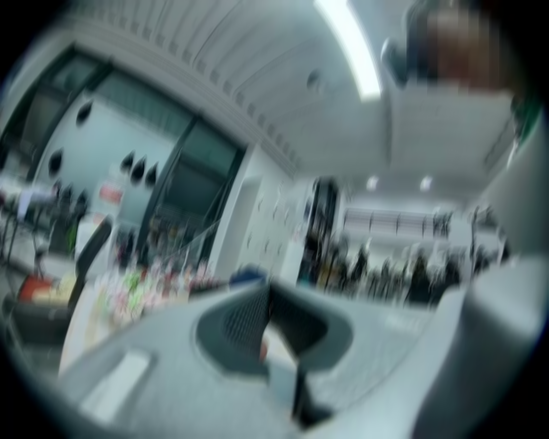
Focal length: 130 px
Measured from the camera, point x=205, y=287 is 1.8 feet away.
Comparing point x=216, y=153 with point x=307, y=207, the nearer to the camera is point x=216, y=153.
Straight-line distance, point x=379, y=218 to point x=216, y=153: 23.2 feet.
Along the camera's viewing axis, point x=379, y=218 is 17.2 feet out.
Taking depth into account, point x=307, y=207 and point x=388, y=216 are 15.8 feet apart.
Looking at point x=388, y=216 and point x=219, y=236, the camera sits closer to point x=219, y=236.
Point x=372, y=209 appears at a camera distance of 18.4 feet.
